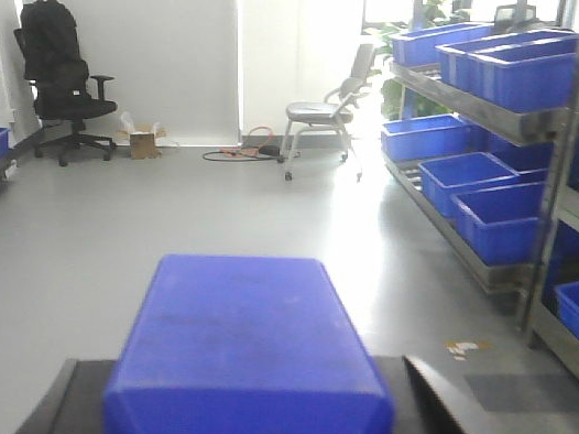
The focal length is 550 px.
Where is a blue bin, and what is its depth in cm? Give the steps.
Pixel: (249, 402)
Edge pixels: (105, 392), (388, 392)
Size in the image = 388 - 105 = 283 px
Real size ≈ 3.8 cm
Depth = focal length · real size / size in the image = 550 · 3.8 / 283 = 7.4 cm
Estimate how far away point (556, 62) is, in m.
1.68
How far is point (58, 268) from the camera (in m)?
2.46
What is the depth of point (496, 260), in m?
1.90
